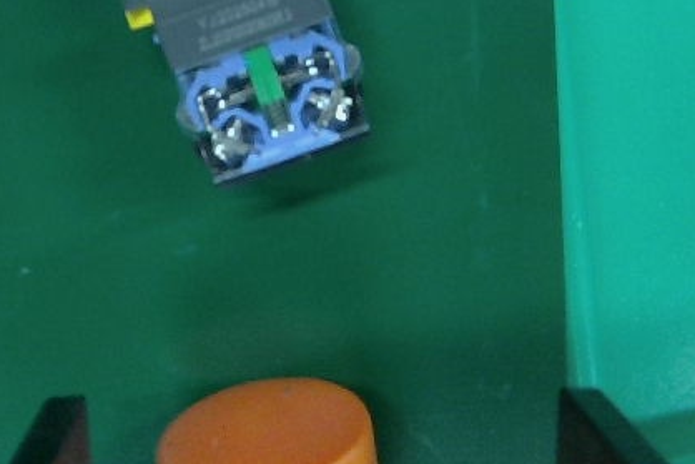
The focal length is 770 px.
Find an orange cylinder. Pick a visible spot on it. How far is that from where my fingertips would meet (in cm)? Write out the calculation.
Where the fingertips would meet: at (318, 409), depth ≈ 16.0 cm
Orange cylinder: at (266, 438), depth ≈ 15.7 cm
Ahead = object depth - fingertip depth = 15.7 - 16.0 = -0.3 cm
Right of the fingertips ≈ -1.1 cm
Down from the fingertips ≈ 0.4 cm
Total distance = √(ahead² + right² + down²) = √((-0.3)² + (-1.1)² + 0.4²) = 1.2 cm
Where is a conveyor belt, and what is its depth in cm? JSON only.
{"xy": [10, 230], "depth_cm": 16.9}
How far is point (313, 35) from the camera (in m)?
0.154
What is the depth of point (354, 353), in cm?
17.7
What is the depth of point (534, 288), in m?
0.177
